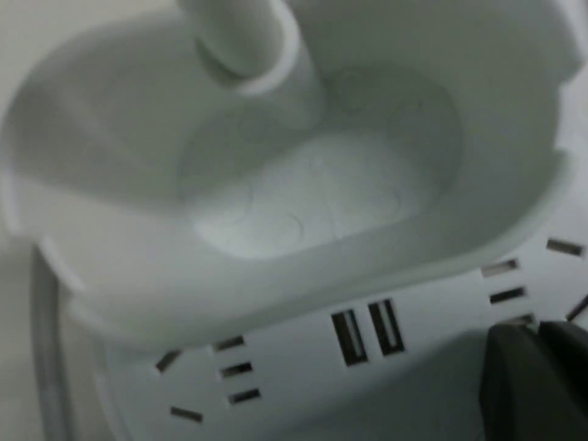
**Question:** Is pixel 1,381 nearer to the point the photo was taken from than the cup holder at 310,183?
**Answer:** No

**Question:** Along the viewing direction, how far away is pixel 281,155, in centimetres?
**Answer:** Approx. 12.7 cm

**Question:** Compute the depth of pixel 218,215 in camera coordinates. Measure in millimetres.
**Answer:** Approx. 127 mm

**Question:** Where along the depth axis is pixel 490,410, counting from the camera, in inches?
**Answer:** Approx. 4.3 in

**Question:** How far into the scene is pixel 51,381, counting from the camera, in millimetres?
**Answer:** Approx. 164 mm

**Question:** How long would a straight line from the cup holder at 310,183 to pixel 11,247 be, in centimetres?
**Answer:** Approx. 9.0 cm

